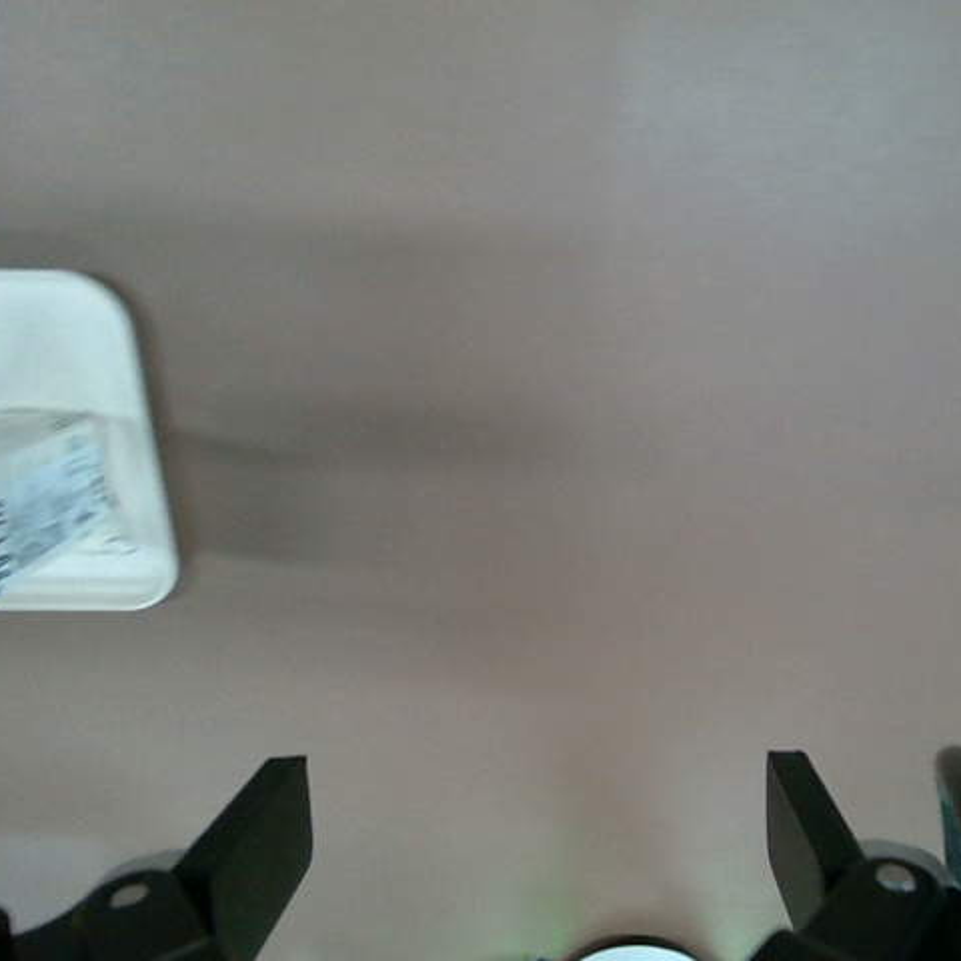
**Question:** Where would you grab the milk @ 15,521, its left or right side, to pull it in toward the middle of the image?
**Answer:** Right

**Question:** If this image were projected onto a see-through screen, is the tray @ 65,341 on the right or left for viewers behind the screen?
**Answer:** Right

**Question:** Imagine arms parked at each side of the frame. Which arm, right or left, would need to stretch more to reach the tray @ 65,341?
**Answer:** Right

